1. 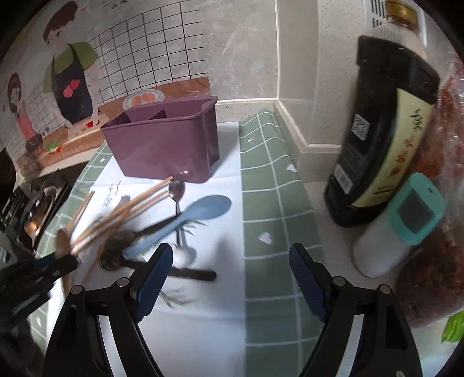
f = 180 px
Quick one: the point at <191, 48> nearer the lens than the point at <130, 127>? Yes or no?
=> no
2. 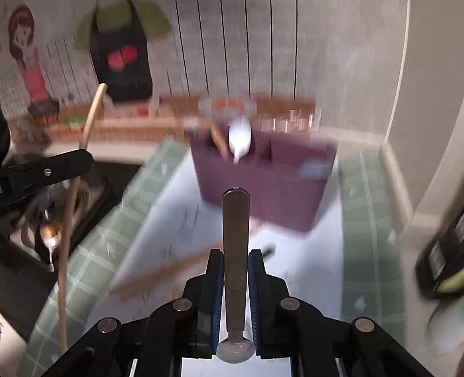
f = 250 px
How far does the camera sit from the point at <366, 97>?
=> 363mm
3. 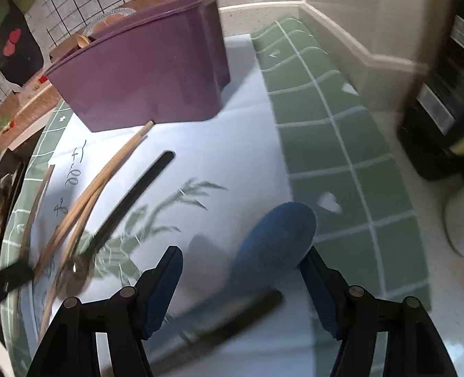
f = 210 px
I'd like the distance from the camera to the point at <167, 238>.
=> 142mm
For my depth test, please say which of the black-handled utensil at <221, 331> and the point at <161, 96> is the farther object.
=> the point at <161, 96>
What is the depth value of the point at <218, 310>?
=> 111mm
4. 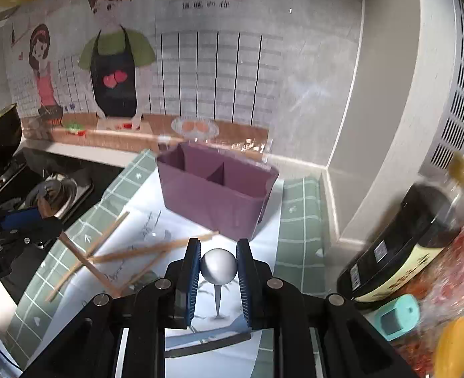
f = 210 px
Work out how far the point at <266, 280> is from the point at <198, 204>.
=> 250mm
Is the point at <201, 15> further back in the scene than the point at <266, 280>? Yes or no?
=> yes
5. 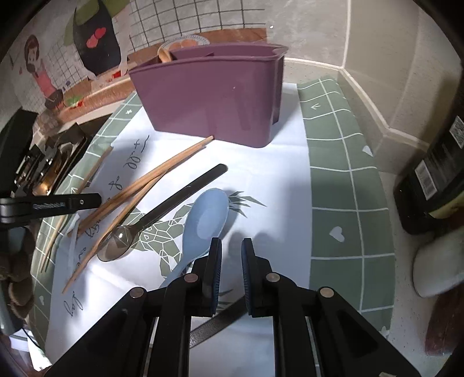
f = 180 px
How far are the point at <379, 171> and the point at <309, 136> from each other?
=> 103mm
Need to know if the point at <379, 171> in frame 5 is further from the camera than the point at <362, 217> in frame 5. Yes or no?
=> yes
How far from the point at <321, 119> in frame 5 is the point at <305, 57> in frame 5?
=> 153mm
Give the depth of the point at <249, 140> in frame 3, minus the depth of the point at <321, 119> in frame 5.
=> -40mm
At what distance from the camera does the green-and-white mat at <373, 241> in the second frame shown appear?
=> 300mm
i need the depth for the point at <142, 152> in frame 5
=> 223mm
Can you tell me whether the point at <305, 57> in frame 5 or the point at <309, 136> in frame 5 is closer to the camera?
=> the point at <309, 136> in frame 5
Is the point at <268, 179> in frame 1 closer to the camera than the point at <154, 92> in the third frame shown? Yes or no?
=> no
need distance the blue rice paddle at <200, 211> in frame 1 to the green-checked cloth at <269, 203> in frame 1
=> 89mm
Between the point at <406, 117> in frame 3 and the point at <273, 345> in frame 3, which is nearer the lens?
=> the point at <273, 345> in frame 3
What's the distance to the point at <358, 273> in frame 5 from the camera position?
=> 110mm
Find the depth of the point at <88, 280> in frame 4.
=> 243mm
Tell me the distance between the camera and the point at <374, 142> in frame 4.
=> 226mm
